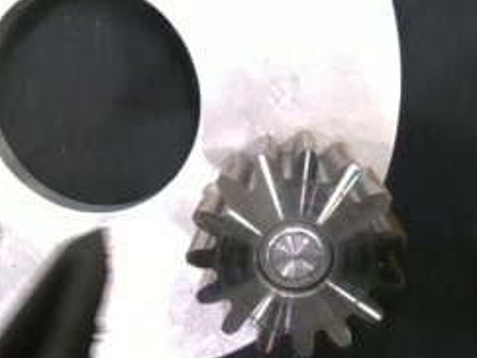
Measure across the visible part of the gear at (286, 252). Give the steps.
True span ≈ 3.5 cm
Opposite edges: (227, 300), (378, 179)
Span in the image = √((378 − 227)² + (300 − 179)²) = 193 px
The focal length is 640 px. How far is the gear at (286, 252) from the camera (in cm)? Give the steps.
Depth = focal length × true span ÷ span in the image = 640 × 3.5 ÷ 193 = 11.6 cm
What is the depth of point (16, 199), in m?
0.15
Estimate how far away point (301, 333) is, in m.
0.12
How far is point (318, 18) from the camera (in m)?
0.13
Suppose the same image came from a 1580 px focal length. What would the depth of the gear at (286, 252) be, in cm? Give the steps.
Depth = focal length × true span ÷ span in the image = 1580 × 3.5 ÷ 193 = 28.7 cm
